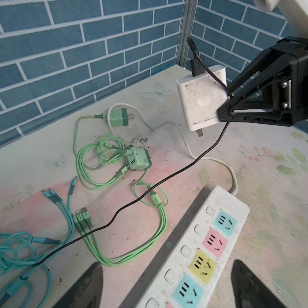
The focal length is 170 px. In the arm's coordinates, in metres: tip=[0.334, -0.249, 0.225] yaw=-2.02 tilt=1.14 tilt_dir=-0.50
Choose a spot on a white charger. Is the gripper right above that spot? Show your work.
White charger: at (200, 98)
Where the gripper would land: (148, 298)
Offset right in the image ≈ 0.043 m
Offset up in the image ≈ 0.165 m
Image right, in the arm's axes = (cos(yaw), sin(yaw)) = (cos(-2.02), sin(-2.02)) = (-0.434, -0.901)
Image up, in the arm's axes = (-sin(yaw), cos(yaw)) = (0.901, -0.434)
Move = offset right × image right + offset up × image up = 0.043 × (-0.434, -0.901) + 0.165 × (0.901, -0.434) = (0.130, -0.110) m
Target = tip + move = (0.334, -0.249) + (0.130, -0.110) = (0.464, -0.359) m
Distance to move = √(0.130² + (-0.110)²) = 0.170 m
Lined up (within 0.02 m)? 0.170 ≥ 0.02, so no
